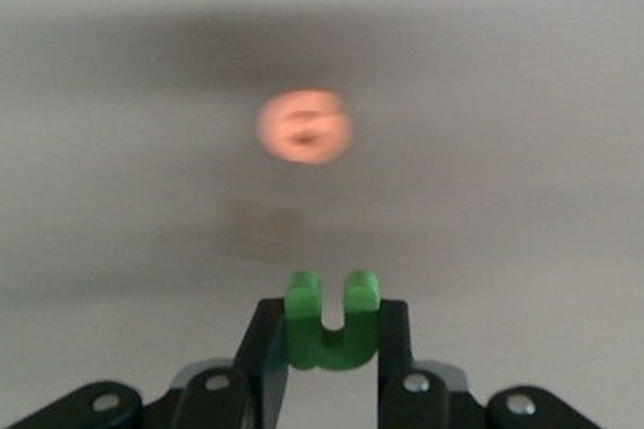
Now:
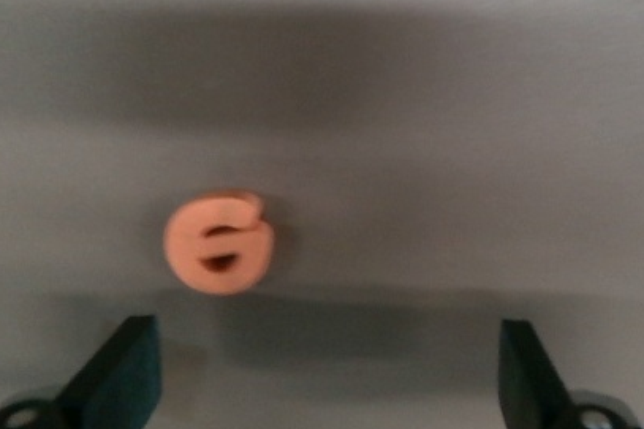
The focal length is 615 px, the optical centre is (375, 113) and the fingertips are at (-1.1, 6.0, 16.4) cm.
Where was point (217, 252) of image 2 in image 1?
[301, 131]
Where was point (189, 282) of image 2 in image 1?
[281, 156]
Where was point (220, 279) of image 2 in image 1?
[306, 151]
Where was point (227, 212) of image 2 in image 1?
[305, 101]
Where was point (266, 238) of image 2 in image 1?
[344, 120]
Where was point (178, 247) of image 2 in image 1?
[267, 132]
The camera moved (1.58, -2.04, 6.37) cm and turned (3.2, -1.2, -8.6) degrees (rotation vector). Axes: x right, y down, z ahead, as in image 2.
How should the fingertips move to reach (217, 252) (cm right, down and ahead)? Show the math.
Match in image 1: (301, 131)
Lens distortion: small
Corrected for the turn = (301, 131) rotated by (-3.2, 1.2, 8.6) degrees = (309, 155)
Parallax in y = 155 - 252 = -97 px
Pixels from centre = 155 - 113 = 42 px
Depth = (focal length · move down - pixels from centre · move ahead) / parallax = (615 · (-2.04) - 42 · 6.37) / (-97) = (-1254.6 - 267.54) / (-97) = -1522.14 / (-97) = 15.7 cm
Right of the camera = (x - centre x) · depth / focal length = (217 - 375) · 15.7 / 615 = -4.0 cm
Down from the camera = (y - centre y) · depth / focal length = (252 - 113) · 15.7 / 615 = 3.5 cm
Offset = (right, down, depth) - fingertips = (-4.0, 3.5, 15.7) - (-1.1, 6.0, 16.4) = (-2.9, -2.5, -0.7) cm
Between the fingers? no
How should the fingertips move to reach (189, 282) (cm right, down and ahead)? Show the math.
Match in image 1: (281, 156)
Lens distortion: small
Corrected for the turn = (281, 156) rotated by (-3.2, 1.2, 8.6) degrees = (286, 177)
Parallax in y = 177 - 282 = -105 px
Pixels from centre = 177 - 113 = 64 px
Depth = (focal length · move down - pixels from centre · move ahead) / parallax = (615 · (-2.04) - 64 · 6.37) / (-105) = (-1254.6 - 407.68) / (-105) = -1662.28 / (-105) = 15.8 cm
Right of the camera = (x - centre x) · depth / focal length = (189 - 375) · 15.8 / 615 = -4.8 cm
Down from the camera = (y - centre y) · depth / focal length = (282 - 113) · 15.8 / 615 = 4.3 cm
Offset = (right, down, depth) - fingertips = (-4.8, 4.3, 15.8) - (-1.1, 6.0, 16.4) = (-3.7, -1.7, -0.6) cm
Between the fingers? maybe
